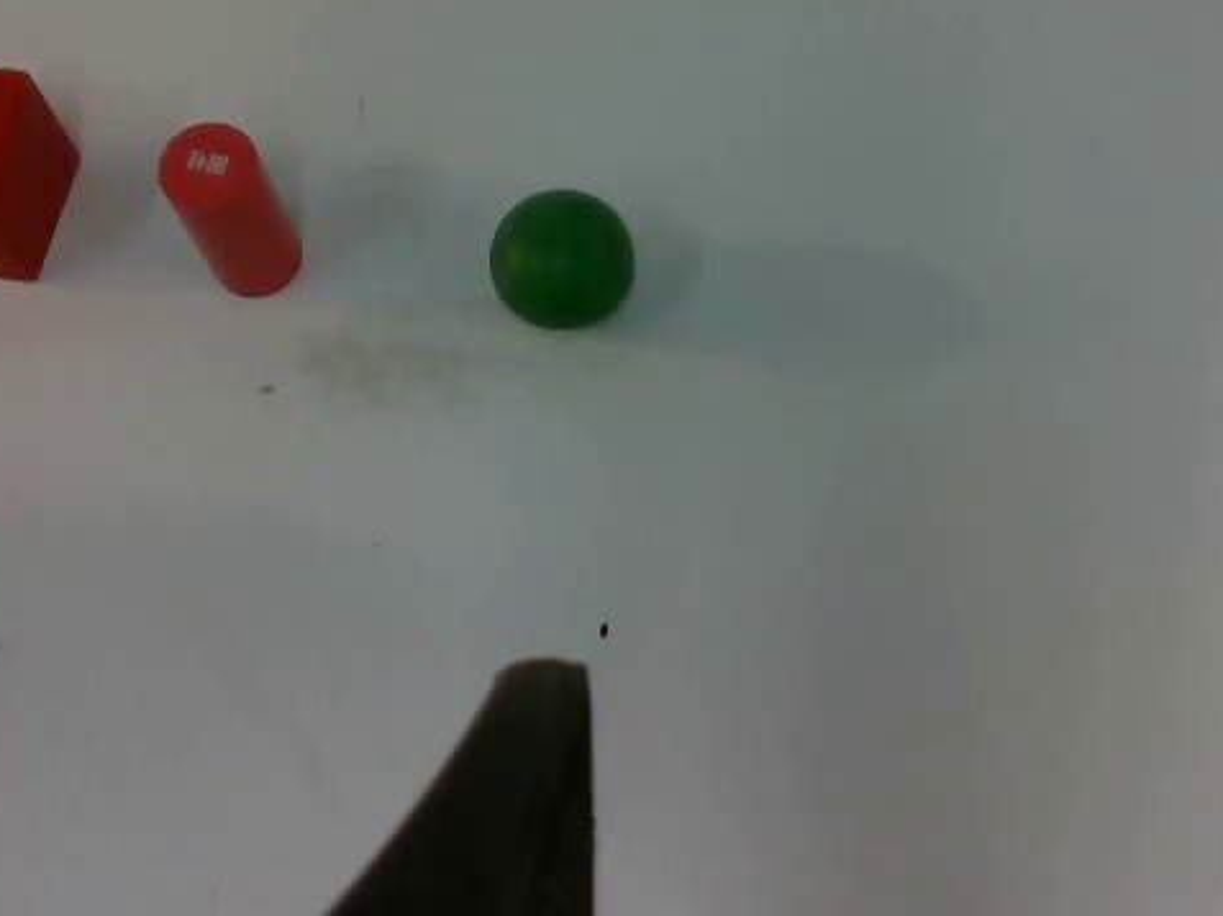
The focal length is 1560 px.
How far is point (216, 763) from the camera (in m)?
0.44
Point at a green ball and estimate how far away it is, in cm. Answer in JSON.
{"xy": [560, 260], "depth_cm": 46.5}
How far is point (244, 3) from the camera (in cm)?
55.3
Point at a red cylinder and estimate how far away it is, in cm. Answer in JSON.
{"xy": [211, 173], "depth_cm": 45.2}
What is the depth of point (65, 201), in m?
0.52
